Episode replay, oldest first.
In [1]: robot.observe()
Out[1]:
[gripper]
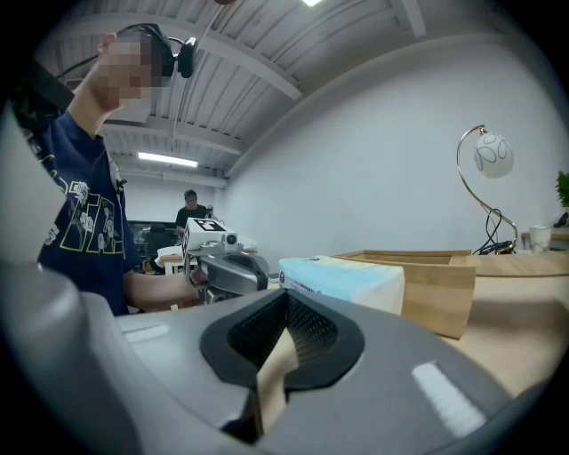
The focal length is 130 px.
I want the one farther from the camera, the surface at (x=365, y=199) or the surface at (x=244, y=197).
The surface at (x=244, y=197).

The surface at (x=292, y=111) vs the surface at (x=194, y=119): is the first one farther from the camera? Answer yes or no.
No.

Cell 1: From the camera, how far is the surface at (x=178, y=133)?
2.0 metres.

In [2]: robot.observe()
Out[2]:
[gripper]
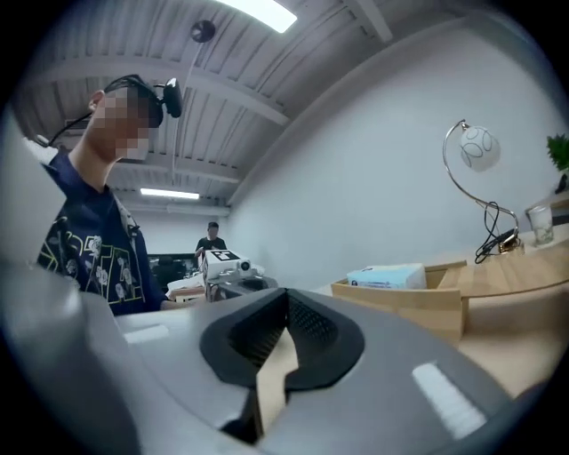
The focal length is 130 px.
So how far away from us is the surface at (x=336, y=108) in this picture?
1.2 metres.

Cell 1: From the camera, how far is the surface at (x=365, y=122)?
1.0 metres.

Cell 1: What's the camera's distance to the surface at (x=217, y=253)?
0.2 metres.

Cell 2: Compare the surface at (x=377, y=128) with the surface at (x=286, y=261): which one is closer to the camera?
The surface at (x=377, y=128).

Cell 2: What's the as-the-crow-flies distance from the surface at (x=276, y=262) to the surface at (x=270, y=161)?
1.8 metres.

